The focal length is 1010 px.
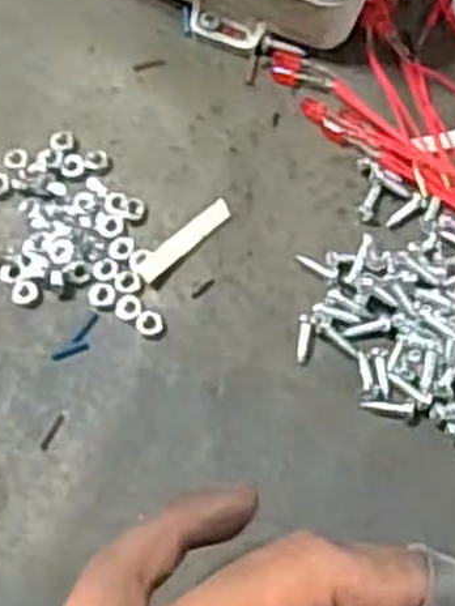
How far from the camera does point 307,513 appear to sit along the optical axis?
0.882 feet

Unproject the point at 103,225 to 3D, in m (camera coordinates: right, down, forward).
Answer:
(-0.036, -0.023, 0.297)

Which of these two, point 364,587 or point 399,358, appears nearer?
point 364,587

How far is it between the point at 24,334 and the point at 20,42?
0.10m

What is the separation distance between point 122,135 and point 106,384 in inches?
3.14

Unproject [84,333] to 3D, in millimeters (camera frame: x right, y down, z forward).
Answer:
(-40, 8, 288)

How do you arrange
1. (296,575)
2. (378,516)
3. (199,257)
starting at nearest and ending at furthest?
(296,575) → (378,516) → (199,257)

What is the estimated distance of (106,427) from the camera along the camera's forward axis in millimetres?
279

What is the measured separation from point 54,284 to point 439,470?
11.8cm

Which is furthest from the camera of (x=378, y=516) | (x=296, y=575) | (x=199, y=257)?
(x=199, y=257)

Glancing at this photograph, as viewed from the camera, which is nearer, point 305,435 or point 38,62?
point 305,435

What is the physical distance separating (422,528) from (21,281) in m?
0.13

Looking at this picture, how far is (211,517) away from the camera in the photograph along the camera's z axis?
23.2 cm

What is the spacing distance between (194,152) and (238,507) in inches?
4.71

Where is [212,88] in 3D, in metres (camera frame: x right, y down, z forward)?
(-0.005, -0.068, 0.318)

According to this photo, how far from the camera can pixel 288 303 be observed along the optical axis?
291 mm

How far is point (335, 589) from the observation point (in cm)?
17.4

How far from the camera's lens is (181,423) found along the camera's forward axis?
0.914 ft

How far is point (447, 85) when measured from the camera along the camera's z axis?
0.31 metres

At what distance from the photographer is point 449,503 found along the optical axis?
0.881 feet

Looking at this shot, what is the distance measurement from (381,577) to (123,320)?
13.0 cm

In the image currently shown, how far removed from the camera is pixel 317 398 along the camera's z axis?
0.28 meters

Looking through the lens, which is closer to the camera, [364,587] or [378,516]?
[364,587]
